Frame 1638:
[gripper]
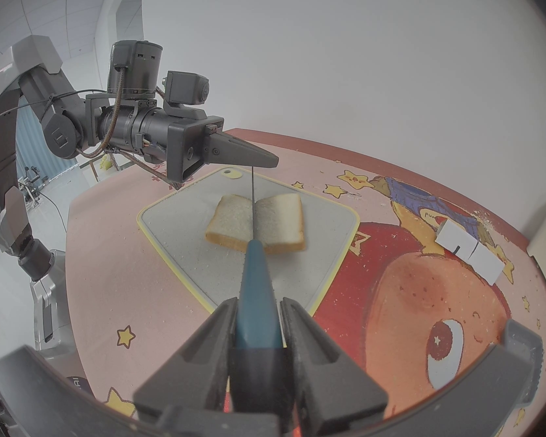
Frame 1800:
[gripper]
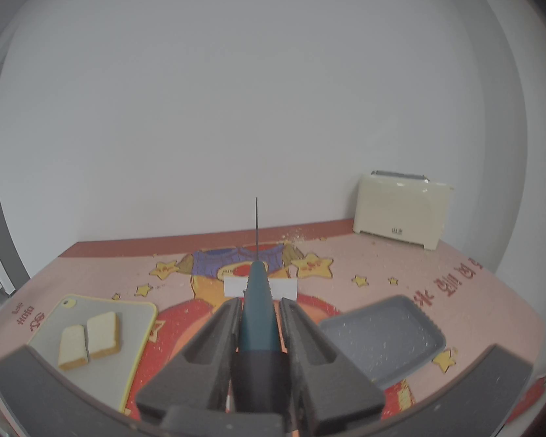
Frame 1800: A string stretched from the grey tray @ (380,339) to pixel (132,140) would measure 0.649 meters.
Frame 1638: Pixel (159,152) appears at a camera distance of 0.135 meters.
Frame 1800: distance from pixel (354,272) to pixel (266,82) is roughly 0.471 meters
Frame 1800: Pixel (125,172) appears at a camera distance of 0.365 meters.
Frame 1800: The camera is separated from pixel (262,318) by 0.076 meters.
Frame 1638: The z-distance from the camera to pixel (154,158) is 0.143 meters.
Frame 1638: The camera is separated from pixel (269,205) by 0.201 meters.
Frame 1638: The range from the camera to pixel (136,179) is 0.299 meters.
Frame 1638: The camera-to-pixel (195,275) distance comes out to 0.145 meters.
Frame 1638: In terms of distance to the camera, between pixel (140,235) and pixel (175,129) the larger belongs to pixel (140,235).
